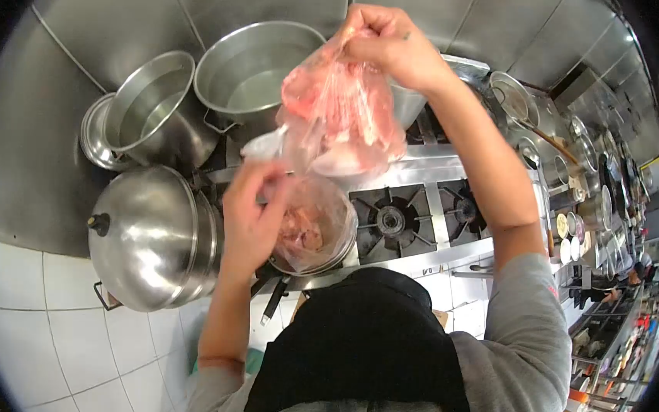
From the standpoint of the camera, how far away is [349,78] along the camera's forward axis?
233 millimetres

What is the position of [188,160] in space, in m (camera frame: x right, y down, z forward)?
(-0.466, -0.154, 0.672)

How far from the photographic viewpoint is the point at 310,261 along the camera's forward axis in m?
0.631

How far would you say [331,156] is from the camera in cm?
31.6

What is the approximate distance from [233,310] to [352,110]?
30.3cm

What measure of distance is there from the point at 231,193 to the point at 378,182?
672 millimetres

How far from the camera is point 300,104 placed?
0.261 meters

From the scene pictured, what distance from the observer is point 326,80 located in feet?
0.774

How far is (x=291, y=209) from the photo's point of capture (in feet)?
2.109

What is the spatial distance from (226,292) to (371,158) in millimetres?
261

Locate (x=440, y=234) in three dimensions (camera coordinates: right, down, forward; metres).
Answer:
(0.423, 0.107, 0.824)

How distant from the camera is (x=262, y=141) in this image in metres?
0.307

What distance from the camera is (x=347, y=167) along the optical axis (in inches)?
12.42

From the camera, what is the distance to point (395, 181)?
0.880 metres

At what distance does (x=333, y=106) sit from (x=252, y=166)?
0.394ft

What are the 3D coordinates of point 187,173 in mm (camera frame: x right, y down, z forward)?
(-479, -112, 690)
